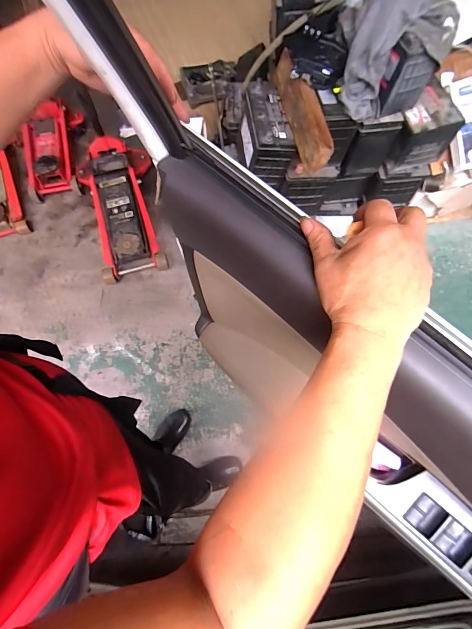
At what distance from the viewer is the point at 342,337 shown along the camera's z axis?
261mm

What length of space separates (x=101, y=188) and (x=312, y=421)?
1.458 metres

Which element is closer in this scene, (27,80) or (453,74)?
(27,80)

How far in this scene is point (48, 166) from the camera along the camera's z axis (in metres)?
1.427

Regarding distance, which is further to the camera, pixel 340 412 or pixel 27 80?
pixel 27 80

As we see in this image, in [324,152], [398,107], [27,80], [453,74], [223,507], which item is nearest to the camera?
[223,507]

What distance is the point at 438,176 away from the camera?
1.369m

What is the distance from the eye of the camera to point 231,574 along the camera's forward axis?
0.209 meters

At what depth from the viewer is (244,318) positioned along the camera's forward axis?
0.506 meters

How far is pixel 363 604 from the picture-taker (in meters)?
0.886

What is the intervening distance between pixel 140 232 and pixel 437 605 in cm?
148.9

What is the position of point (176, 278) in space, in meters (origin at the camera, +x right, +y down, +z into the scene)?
(-0.252, -0.154, 1.428)

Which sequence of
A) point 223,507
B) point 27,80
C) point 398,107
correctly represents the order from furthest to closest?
point 398,107, point 27,80, point 223,507

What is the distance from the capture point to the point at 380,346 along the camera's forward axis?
25.5 cm

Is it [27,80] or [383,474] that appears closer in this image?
[27,80]

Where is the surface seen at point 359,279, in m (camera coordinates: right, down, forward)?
(0.098, -0.028, 0.267)

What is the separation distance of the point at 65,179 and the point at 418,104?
1.399m

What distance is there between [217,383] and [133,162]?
1.050 metres

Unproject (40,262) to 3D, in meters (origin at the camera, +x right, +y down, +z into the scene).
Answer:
(-0.850, -0.226, 1.476)

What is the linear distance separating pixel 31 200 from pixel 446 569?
1.820m

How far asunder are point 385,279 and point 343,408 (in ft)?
0.344

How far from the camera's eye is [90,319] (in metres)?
1.410

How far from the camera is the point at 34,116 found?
4.808ft
